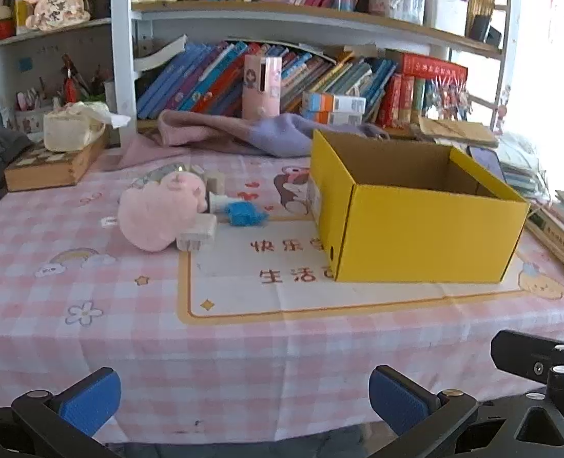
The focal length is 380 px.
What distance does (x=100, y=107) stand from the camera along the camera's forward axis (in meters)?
0.688

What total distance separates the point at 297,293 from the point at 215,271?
0.316 ft

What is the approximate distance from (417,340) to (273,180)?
39.1 cm

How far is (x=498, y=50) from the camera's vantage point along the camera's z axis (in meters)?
0.826

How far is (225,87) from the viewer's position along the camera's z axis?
0.869m

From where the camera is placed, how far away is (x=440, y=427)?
0.240 feet

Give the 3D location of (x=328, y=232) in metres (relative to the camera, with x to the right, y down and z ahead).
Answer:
(0.057, 0.004, 0.467)

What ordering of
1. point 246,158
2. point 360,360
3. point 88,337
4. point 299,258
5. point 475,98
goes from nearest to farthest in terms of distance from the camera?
point 88,337
point 360,360
point 299,258
point 246,158
point 475,98

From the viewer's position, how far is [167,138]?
0.717 metres

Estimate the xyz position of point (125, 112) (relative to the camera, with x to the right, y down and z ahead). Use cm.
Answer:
(-33.6, -26.8, 77.4)

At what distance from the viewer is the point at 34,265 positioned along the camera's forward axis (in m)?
0.404

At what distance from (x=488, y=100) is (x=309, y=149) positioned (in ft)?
2.041

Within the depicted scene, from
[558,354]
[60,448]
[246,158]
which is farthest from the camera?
[246,158]

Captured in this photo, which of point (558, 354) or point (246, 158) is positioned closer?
point (558, 354)

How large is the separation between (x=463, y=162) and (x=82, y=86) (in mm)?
912

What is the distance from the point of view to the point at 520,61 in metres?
1.132

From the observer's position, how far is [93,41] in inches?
35.91

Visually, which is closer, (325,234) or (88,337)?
(88,337)

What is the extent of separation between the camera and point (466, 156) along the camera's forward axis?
1.783 ft

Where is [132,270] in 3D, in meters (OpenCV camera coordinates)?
(-0.170, 0.045, 0.414)

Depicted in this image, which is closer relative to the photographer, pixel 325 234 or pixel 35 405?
pixel 35 405

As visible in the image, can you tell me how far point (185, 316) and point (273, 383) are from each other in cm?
11.5

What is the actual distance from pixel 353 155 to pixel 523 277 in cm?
31.2
